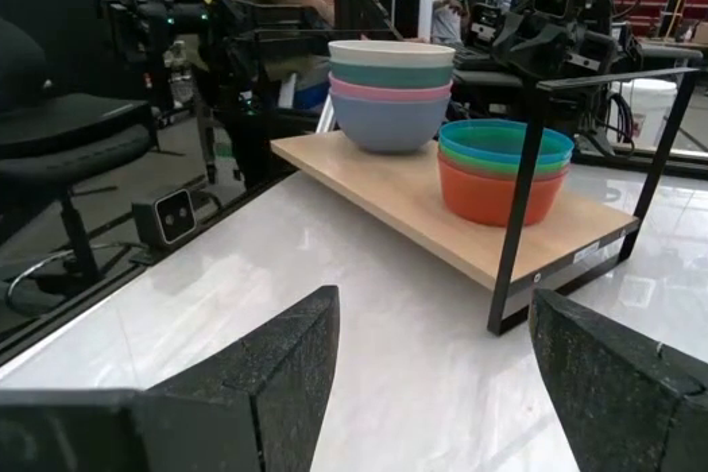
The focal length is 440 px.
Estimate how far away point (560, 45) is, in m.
0.499
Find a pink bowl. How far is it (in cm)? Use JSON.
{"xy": [351, 89], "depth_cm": 48.8}
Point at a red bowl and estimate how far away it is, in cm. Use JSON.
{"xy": [476, 196], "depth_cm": 38.1}
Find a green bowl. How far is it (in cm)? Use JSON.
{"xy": [378, 76], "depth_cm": 47.2}
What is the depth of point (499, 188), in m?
0.367
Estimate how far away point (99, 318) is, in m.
0.338
